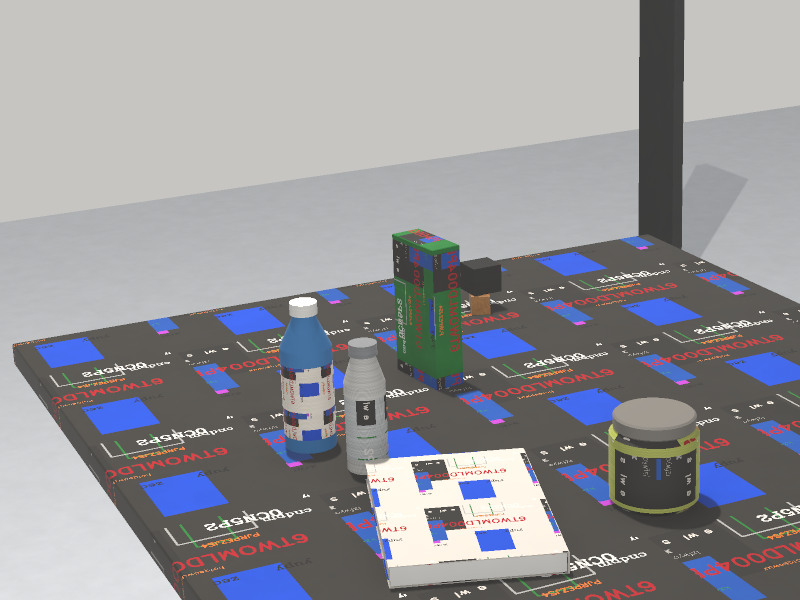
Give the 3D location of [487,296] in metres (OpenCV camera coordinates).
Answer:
(0.114, -0.005, 2.315)

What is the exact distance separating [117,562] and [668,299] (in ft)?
5.632

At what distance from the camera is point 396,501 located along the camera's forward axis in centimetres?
173.6

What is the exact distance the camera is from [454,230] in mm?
5914

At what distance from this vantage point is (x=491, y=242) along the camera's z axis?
576.5 cm

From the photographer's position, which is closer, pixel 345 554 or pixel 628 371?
pixel 345 554

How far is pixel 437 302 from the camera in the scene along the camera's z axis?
80.32 inches

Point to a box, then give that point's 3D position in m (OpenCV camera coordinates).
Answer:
(428, 308), at (0.033, 0.010, 2.051)

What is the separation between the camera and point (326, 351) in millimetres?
1886

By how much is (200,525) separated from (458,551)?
0.919 feet

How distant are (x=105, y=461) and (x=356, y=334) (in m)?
0.462

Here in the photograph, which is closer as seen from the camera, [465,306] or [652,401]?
[652,401]

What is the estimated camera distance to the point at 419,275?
6.736ft

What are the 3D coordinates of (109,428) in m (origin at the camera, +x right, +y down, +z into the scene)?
(-0.328, 0.145, 2.001)

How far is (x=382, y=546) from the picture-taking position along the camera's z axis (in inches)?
66.15

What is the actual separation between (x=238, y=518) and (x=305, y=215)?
443.2cm

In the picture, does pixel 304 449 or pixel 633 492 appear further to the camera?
pixel 304 449

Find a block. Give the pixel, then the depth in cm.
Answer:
(480,276), 231.0 cm

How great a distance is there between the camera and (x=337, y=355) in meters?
2.199
